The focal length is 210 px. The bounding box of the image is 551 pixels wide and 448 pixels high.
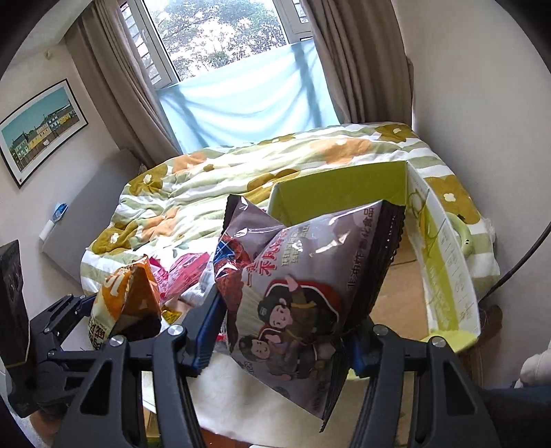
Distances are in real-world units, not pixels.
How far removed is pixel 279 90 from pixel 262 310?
5.030ft

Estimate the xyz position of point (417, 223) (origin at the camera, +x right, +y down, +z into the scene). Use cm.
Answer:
(23.7, -1.9, 29.8)

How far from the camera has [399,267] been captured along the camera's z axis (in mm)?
309

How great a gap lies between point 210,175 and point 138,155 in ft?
2.921

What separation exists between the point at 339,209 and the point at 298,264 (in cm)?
33.3

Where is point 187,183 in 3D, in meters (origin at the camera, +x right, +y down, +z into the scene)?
(-0.505, -0.295, 1.105)

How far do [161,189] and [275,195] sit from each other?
1.104 m

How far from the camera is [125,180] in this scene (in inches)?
49.74

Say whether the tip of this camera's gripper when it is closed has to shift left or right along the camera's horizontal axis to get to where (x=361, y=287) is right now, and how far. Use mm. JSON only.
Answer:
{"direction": "right", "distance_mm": 31}

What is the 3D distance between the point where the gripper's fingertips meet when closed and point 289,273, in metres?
0.054

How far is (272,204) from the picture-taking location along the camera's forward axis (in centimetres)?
34.4

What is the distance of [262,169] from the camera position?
3.217 ft

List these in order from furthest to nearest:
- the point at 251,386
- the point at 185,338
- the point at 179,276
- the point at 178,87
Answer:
1. the point at 178,87
2. the point at 179,276
3. the point at 251,386
4. the point at 185,338

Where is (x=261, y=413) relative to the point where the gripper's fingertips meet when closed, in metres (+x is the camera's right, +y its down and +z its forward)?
(-0.024, 0.227, 0.100)

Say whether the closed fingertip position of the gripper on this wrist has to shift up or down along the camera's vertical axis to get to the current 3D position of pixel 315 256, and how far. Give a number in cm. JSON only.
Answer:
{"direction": "up", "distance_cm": 2.8}

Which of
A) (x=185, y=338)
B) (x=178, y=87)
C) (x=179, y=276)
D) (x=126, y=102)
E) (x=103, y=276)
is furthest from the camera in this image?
(x=178, y=87)

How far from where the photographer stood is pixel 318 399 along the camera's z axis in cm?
8.1

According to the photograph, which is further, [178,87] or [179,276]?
[178,87]

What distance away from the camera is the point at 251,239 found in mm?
119

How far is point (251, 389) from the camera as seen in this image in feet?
0.855

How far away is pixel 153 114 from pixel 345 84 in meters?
1.320

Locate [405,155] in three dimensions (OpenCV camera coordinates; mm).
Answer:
(569, -348, 758)

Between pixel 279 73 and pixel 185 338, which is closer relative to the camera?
pixel 185 338

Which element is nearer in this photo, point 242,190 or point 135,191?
point 242,190

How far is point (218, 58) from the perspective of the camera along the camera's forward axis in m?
1.039

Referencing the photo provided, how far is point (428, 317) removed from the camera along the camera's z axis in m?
0.231

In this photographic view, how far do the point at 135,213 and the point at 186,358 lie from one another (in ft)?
4.119
